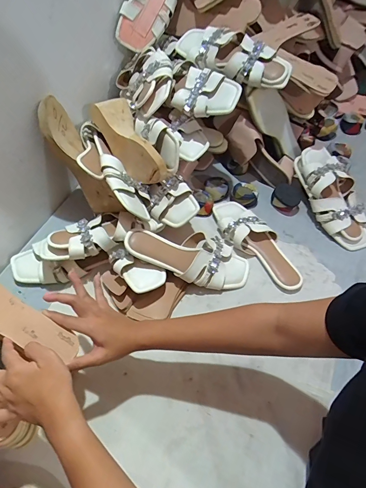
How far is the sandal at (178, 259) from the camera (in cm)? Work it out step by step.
Opposite edges: (126, 233), (247, 278)
Physical size ≈ 24.9 cm
Size in the image = √((247 − 126)² + (278 − 233)²) = 129 px
Focal length ≈ 310 px
Distance = focal length × physical size / size in the image = 310 × 24.9 / 129 = 59.8 cm
